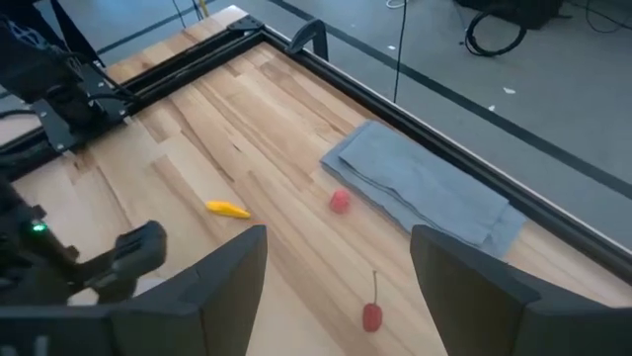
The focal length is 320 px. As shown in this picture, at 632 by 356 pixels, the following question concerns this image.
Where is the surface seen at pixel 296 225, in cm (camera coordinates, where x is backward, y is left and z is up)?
(-42.0, 2.1, -6.0)

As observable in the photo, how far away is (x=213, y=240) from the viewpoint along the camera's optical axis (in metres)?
0.419

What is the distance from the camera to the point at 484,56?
1.861 m

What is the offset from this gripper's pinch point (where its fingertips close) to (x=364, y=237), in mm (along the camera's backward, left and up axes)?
(-293, -54, -54)

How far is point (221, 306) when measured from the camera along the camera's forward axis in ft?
0.214

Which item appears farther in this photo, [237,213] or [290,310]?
[237,213]

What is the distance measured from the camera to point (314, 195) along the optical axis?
444mm

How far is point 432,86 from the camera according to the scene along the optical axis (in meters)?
1.762

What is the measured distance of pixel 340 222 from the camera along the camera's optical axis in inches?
16.45

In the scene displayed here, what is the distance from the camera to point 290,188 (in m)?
0.454

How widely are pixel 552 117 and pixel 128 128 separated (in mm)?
1826

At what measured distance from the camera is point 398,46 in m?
1.991

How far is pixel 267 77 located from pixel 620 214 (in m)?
1.512

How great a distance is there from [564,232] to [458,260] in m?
0.400

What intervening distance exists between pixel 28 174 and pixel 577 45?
2510mm

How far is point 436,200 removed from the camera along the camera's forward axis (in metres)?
0.406

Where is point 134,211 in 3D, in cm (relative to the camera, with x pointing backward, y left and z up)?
(-45.8, 25.6, -4.5)

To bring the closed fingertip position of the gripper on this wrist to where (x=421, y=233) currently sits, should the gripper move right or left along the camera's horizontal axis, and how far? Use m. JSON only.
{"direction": "right", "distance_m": 0.023}

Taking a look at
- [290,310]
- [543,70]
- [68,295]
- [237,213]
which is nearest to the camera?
[68,295]

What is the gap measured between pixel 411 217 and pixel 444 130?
133.1 centimetres

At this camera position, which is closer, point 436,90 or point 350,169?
point 350,169

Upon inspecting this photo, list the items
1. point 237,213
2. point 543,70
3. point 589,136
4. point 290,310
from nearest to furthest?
point 290,310, point 237,213, point 589,136, point 543,70

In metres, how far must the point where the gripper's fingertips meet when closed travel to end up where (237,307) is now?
0.046

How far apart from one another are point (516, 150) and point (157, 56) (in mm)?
1513

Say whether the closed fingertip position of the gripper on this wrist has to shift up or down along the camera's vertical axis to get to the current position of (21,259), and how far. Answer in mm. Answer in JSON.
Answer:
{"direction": "down", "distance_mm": 33}

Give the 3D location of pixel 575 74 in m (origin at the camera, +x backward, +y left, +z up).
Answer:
(-1.710, -1.414, 0.566)
